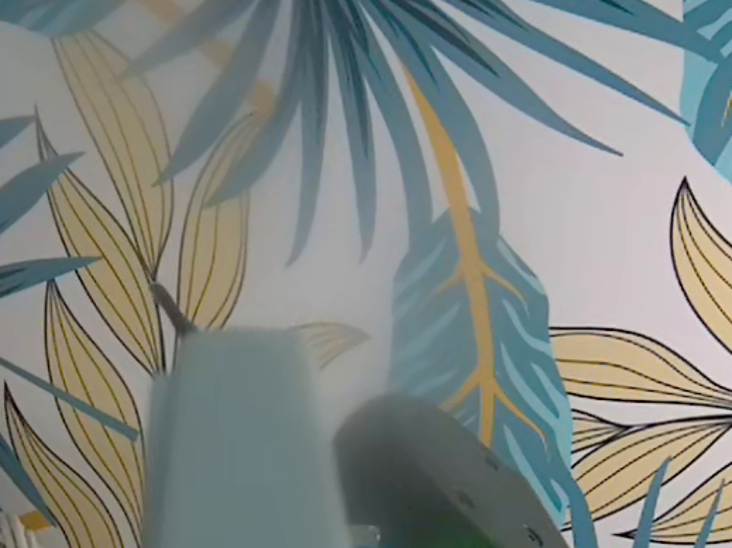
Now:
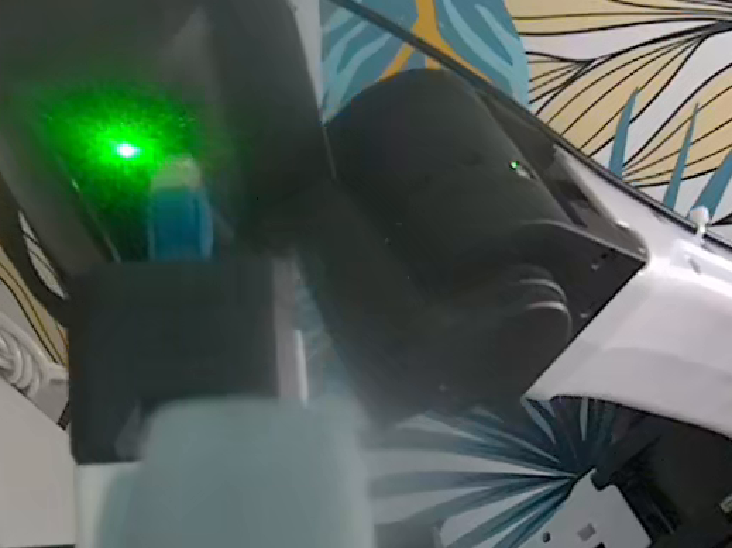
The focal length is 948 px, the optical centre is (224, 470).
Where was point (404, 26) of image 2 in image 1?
[465, 369]
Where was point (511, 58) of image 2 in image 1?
[558, 412]
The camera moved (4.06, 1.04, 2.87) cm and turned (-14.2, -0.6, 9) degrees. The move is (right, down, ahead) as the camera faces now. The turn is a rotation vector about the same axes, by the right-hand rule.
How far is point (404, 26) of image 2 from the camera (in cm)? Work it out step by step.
Match in image 1: (465, 369)
Lens distortion: small, but non-square pixels can throw off triangulation
Depth ≈ 64.1 cm
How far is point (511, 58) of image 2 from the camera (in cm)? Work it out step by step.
Match in image 1: (558, 412)
Lens distortion: small, but non-square pixels can throw off triangulation
Depth ≈ 65.0 cm
